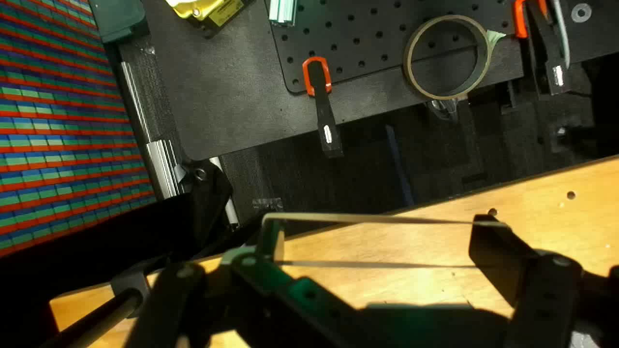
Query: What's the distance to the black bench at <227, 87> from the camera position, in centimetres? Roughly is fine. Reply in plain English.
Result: The distance between the lens and the black bench at <227, 87> is 42 cm.
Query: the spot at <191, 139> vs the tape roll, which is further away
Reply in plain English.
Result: For the spot at <191, 139> versus the tape roll, the deeper object is the spot at <191, 139>.
